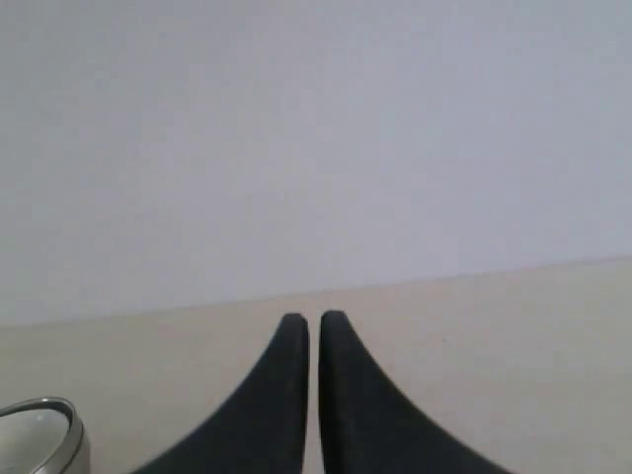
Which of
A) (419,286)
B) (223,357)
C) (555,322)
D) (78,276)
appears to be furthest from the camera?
(78,276)

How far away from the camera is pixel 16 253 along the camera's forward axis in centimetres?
83.1

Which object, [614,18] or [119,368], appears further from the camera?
[119,368]

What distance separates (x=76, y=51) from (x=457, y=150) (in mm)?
542

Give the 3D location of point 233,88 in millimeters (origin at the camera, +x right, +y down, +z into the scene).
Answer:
(-110, -174, 662)

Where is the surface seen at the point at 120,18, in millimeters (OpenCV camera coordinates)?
(-259, -266, 659)

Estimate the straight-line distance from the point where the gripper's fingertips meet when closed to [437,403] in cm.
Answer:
38.1

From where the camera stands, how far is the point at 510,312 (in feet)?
1.878

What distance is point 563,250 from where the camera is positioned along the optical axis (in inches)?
25.47

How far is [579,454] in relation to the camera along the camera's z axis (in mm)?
366

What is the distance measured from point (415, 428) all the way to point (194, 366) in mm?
598

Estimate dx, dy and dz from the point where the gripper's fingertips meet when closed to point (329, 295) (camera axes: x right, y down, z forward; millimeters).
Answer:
(23, 87, 609)

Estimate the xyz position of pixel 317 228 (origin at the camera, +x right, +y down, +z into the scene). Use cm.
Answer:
(0.5, 1.7, 70.7)

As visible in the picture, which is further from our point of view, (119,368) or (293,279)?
(293,279)

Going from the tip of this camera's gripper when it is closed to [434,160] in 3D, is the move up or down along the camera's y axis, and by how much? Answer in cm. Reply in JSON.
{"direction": "up", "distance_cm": 10.6}

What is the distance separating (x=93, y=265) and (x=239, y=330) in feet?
0.970

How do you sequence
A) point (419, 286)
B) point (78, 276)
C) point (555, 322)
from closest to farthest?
1. point (555, 322)
2. point (419, 286)
3. point (78, 276)

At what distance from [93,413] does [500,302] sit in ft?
1.650

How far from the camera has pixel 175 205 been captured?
0.740 m

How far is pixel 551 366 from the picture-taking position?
46.8cm

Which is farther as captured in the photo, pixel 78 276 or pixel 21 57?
pixel 78 276

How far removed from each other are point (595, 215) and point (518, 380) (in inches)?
11.08

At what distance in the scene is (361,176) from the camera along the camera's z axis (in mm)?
667

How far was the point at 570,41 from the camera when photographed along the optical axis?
0.565 m

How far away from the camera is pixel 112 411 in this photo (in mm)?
569

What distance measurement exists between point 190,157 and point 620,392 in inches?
22.79

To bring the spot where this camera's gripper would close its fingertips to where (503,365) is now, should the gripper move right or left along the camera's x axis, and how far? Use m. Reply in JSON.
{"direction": "right", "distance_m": 0.187}
